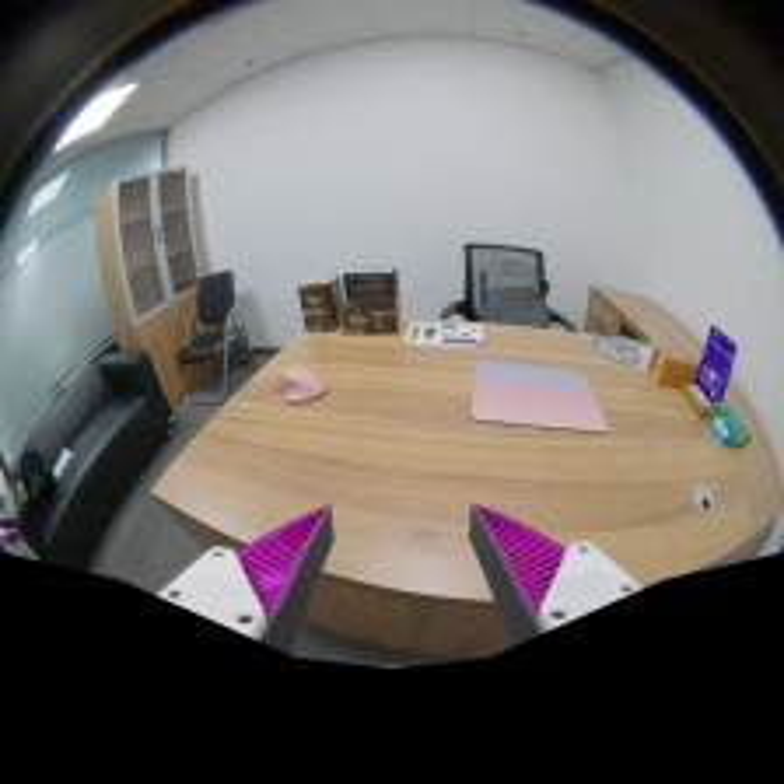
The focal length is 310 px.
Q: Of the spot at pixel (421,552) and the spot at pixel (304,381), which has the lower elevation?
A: The spot at pixel (421,552) is lower.
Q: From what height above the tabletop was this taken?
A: The camera is at 32.7 cm.
